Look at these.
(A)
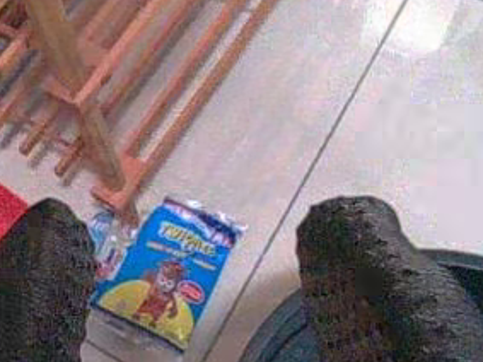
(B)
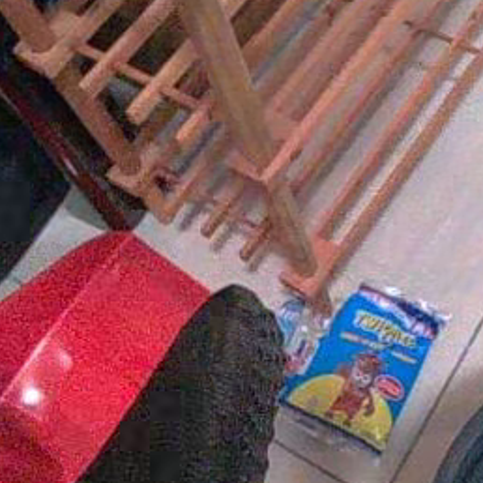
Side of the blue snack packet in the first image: left.
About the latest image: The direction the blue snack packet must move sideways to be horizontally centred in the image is left.
